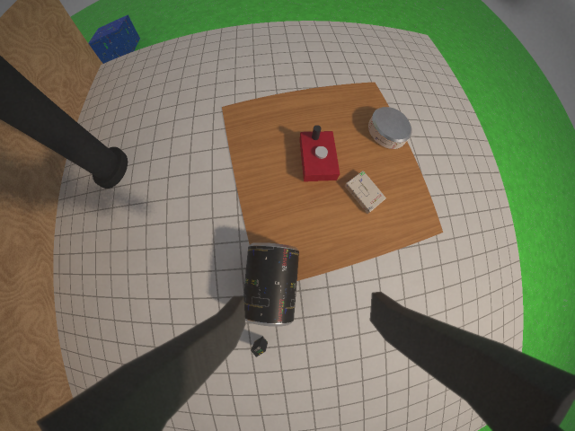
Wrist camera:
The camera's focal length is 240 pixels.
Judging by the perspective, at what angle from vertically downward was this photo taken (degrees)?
14
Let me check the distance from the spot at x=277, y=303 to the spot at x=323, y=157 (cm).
24.2
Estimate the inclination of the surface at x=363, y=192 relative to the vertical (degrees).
90
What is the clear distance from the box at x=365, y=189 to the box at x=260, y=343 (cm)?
26.7
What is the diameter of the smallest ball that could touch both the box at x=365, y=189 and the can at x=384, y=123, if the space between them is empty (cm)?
7.7
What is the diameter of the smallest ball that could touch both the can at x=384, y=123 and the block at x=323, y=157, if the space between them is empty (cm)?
8.2
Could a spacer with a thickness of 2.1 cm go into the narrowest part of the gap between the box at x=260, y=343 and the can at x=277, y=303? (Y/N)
Y
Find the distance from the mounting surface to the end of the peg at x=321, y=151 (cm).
0.6
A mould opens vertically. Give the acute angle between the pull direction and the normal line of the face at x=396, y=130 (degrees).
0
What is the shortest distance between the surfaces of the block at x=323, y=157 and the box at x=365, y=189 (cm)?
1.7
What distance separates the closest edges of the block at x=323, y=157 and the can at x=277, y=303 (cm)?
11.9
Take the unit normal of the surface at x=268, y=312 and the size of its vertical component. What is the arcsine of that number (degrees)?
87
